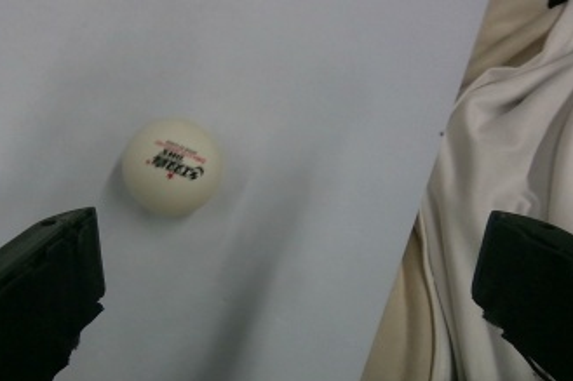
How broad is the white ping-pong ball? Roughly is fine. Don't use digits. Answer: Four centimetres.
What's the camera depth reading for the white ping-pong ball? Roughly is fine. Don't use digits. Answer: Fourteen centimetres.
